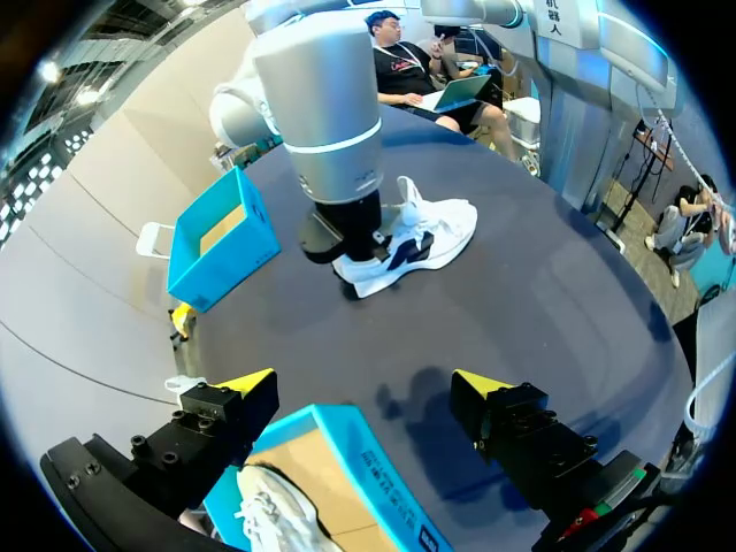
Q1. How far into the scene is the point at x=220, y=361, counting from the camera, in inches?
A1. 19.2

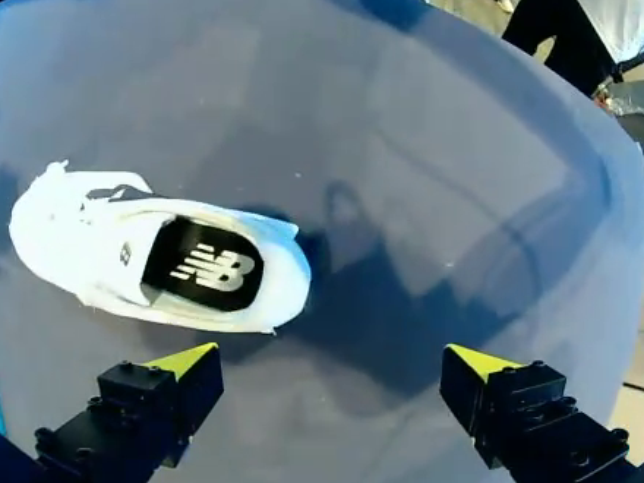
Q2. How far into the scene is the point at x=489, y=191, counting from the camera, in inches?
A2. 11.3

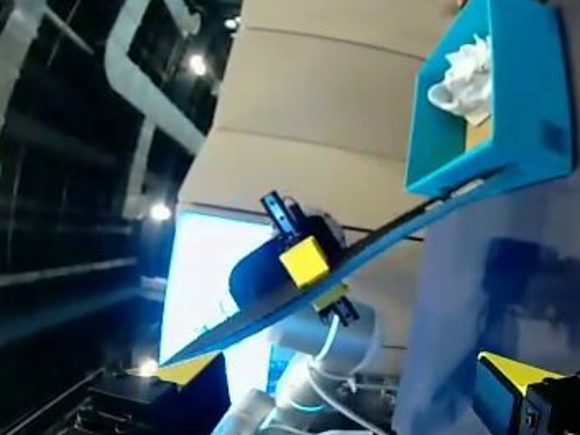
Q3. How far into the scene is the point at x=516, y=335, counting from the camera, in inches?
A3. 16.5

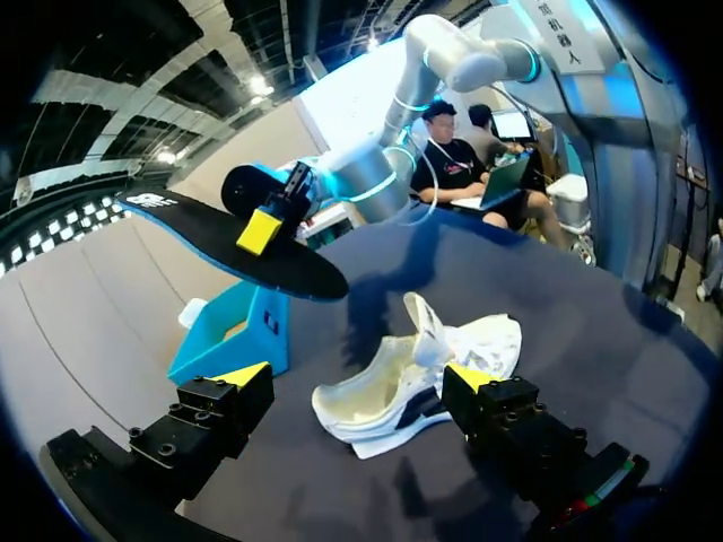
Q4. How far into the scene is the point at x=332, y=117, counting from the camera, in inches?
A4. 67.3

